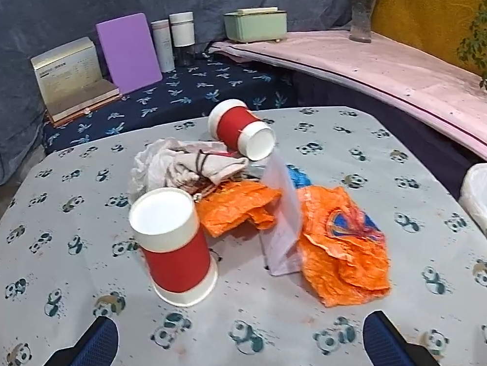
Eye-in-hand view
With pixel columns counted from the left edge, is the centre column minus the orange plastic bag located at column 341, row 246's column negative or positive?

negative

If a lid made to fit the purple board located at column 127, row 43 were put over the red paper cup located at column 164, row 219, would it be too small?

no

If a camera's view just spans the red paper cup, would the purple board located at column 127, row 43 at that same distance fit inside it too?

no

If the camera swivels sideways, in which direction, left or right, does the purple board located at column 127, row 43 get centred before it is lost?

left

